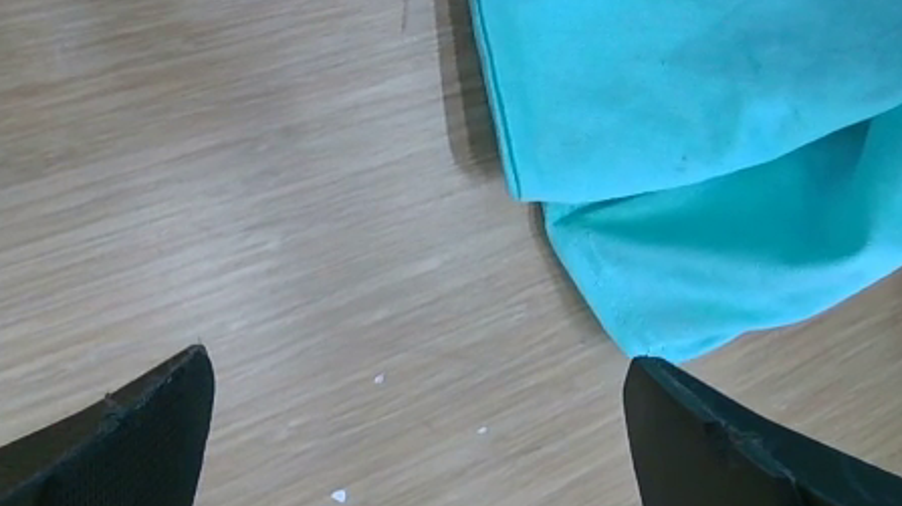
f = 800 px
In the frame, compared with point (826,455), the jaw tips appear higher.
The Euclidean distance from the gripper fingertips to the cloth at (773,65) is 21.9 cm.
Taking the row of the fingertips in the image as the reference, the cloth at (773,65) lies above it.
